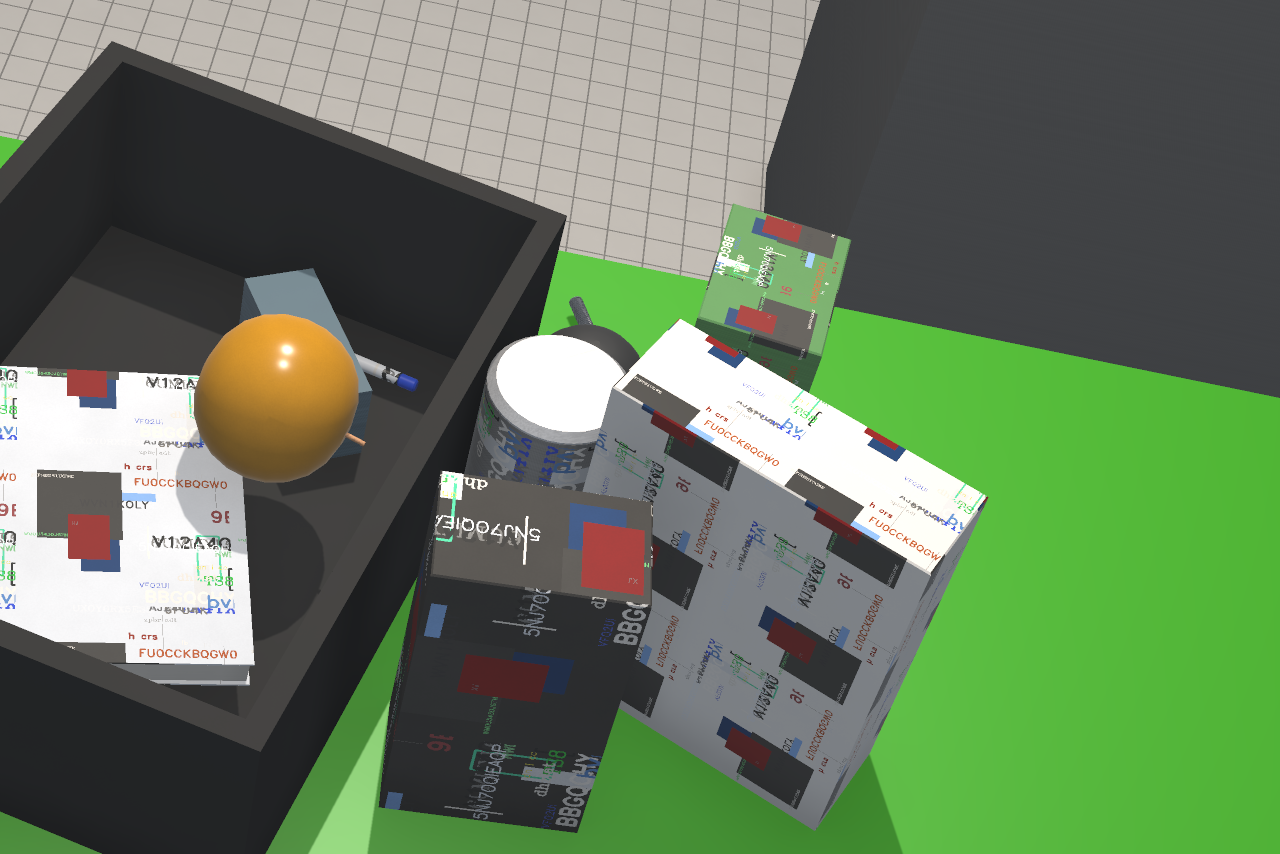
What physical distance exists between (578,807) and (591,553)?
15.4cm

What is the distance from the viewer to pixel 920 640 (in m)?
1.15

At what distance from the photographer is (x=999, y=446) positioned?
138.9cm

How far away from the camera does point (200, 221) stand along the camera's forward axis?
133.5 centimetres

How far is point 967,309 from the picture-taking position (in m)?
2.19

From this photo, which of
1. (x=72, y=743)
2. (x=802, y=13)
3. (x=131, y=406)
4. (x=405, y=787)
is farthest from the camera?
(x=802, y=13)

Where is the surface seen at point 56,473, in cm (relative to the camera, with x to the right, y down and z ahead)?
(-28.0, 2.2, 116.8)

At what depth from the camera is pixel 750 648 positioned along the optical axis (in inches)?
44.35

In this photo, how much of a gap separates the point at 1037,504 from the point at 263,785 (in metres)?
0.52

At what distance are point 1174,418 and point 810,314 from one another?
347 mm

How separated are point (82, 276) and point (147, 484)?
0.648 ft

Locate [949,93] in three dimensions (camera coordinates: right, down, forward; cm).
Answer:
(25.7, -27.7, 202.1)

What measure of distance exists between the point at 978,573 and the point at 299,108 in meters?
1.53

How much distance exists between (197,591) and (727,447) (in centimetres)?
26.8

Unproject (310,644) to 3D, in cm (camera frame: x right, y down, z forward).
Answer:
(-14.1, 9.3, 104.1)

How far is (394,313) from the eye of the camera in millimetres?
1334

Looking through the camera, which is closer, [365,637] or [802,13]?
[365,637]

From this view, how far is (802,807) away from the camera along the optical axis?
1.17 meters

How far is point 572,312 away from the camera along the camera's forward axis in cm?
139.2

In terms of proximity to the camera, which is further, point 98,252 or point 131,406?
point 98,252

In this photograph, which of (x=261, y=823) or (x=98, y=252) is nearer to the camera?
(x=261, y=823)

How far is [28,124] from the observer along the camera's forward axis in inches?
101.29

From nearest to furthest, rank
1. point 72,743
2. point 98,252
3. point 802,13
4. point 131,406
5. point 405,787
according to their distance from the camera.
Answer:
point 72,743, point 405,787, point 131,406, point 98,252, point 802,13
